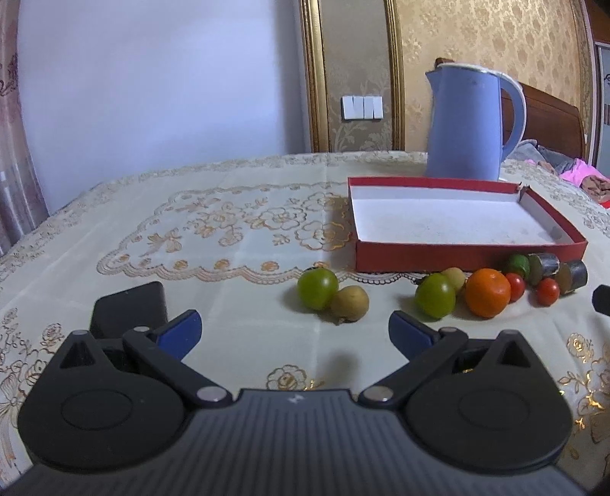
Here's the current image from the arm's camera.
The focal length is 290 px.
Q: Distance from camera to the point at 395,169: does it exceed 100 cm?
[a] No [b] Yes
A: a
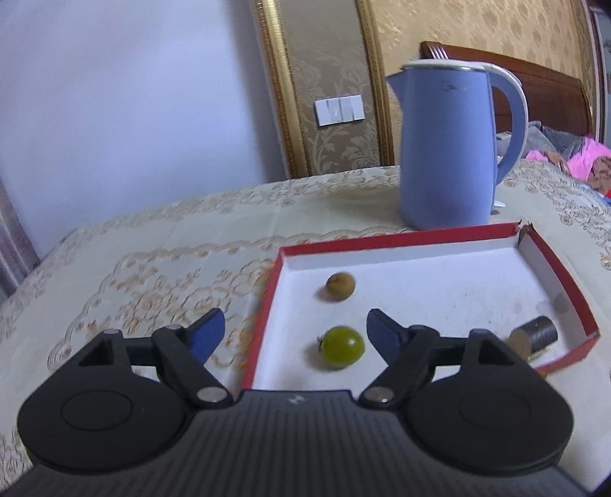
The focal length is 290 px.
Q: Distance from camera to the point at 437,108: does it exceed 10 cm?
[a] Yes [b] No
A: a
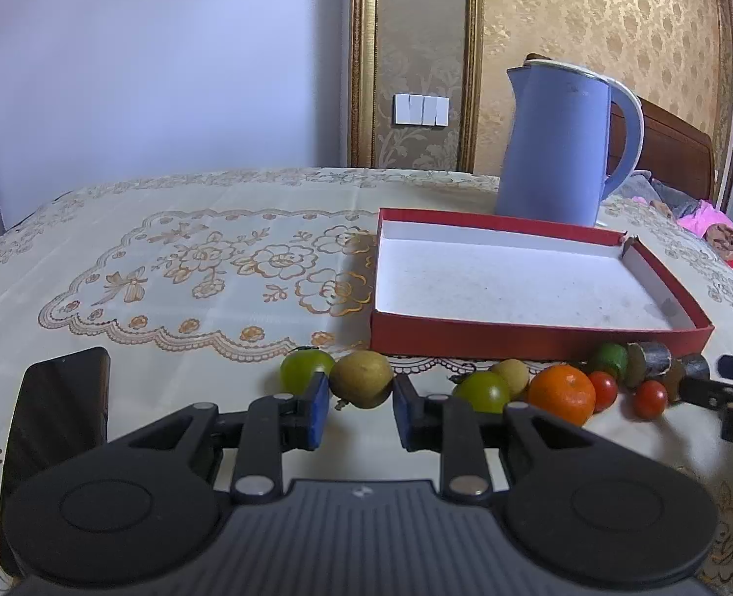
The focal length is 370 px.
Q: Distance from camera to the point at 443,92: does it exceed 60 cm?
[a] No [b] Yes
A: b
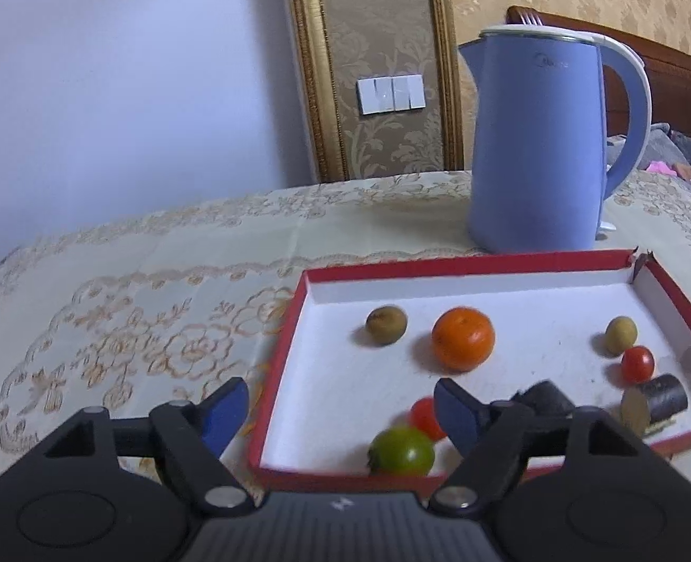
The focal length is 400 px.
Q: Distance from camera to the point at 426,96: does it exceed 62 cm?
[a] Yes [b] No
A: a
